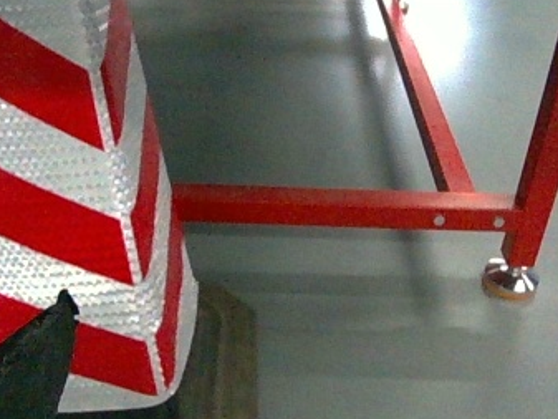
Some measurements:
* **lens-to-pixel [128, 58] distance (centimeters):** 57.6
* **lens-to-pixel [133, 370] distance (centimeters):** 64.3
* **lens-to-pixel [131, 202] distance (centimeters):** 57.4
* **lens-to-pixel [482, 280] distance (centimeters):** 99.0
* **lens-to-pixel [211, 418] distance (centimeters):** 74.4
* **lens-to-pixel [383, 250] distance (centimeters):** 104.8
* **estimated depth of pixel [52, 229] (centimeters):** 56.9
